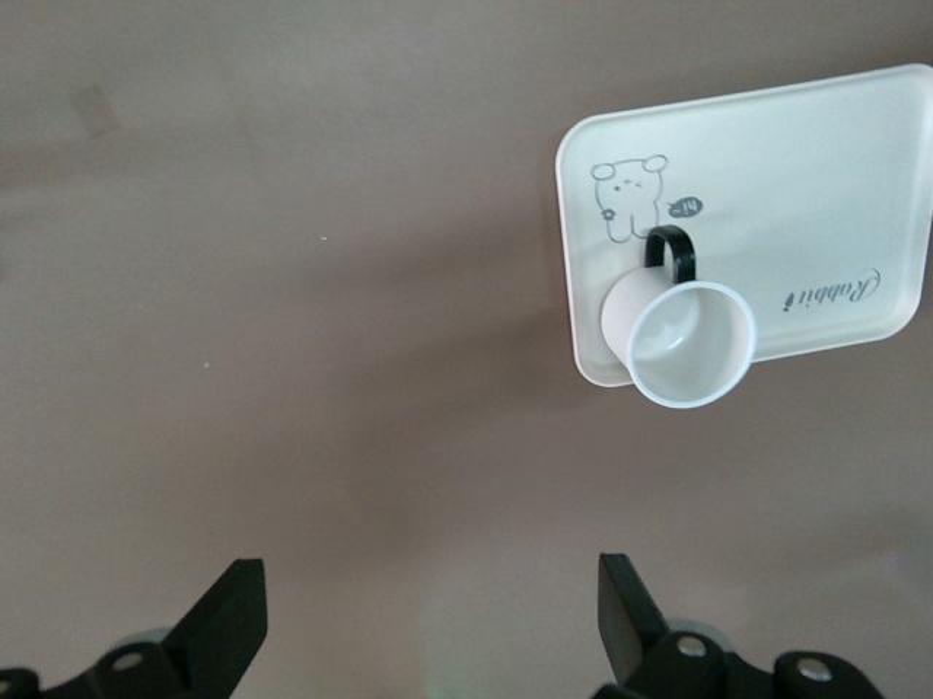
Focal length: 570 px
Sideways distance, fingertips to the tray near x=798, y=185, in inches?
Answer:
Something like 10.8in right.
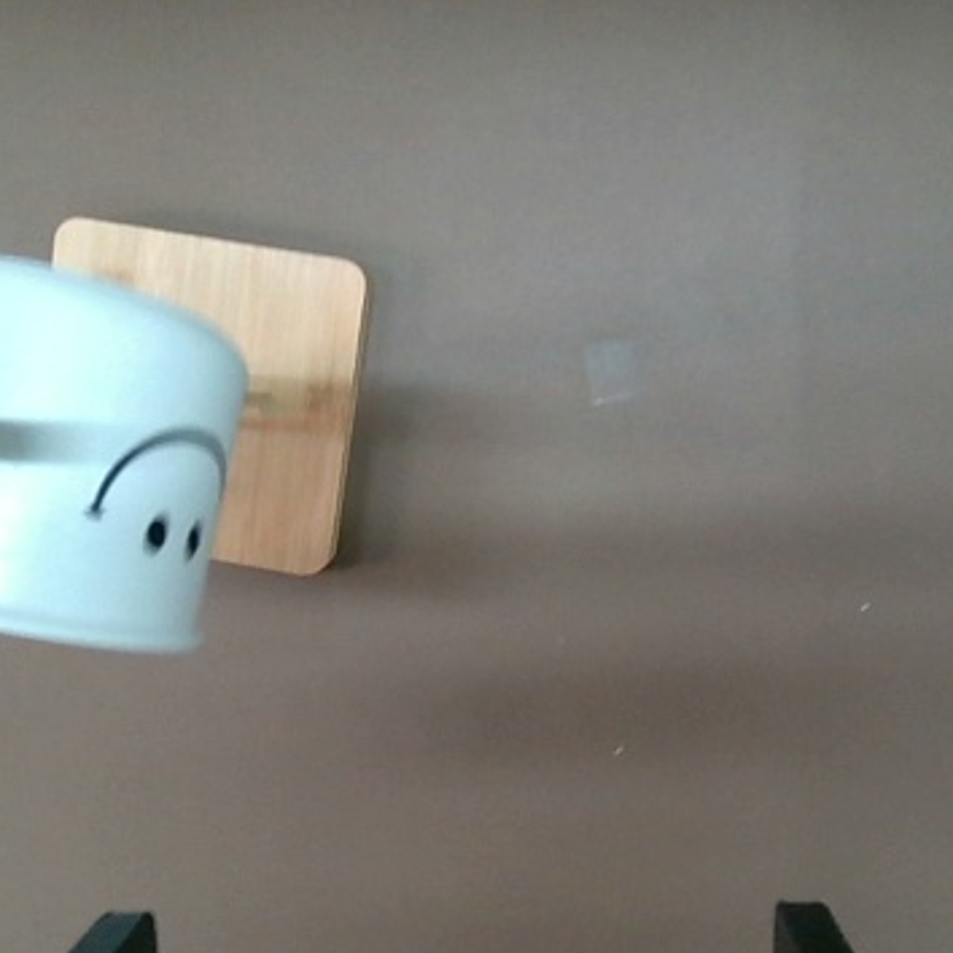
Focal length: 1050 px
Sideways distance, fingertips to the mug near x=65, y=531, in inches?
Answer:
Something like 4.1in left.
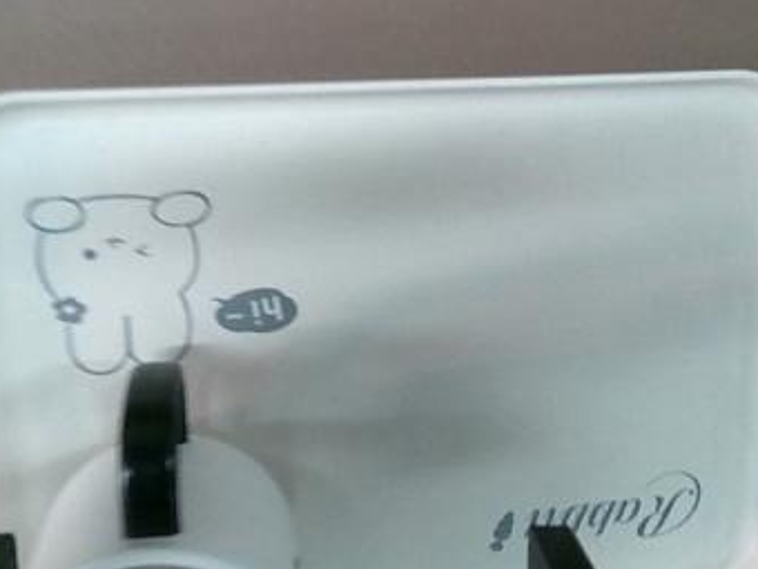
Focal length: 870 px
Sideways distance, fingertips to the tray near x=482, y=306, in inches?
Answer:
Something like 2.6in right.
